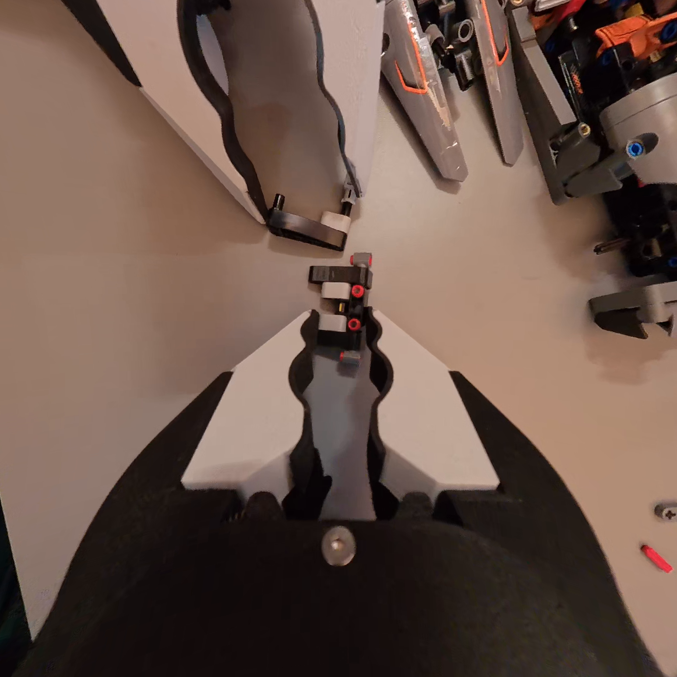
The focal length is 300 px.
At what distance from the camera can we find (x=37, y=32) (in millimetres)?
159

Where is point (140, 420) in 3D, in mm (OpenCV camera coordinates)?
(-104, 44, 157)

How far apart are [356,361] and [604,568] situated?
0.104m

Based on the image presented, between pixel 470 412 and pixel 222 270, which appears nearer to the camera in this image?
pixel 470 412

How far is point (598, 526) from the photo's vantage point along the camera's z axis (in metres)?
0.153

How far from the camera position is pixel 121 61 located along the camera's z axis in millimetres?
98

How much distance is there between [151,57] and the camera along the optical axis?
0.319 ft

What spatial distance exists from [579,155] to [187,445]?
0.639ft

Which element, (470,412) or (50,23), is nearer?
(470,412)

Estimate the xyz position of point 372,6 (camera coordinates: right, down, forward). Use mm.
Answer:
(10, -100, 91)

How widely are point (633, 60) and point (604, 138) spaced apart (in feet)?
0.105

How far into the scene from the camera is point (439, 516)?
64 millimetres

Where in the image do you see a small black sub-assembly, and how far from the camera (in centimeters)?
[343, 304], 14.6 centimeters

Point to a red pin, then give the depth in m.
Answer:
(656, 562), 0.148 m

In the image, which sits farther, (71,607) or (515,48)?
(515,48)

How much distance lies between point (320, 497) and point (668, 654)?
19.9 centimetres

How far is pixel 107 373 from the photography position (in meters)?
0.157

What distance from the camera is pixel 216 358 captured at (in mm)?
157

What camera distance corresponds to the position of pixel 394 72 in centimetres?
14.7
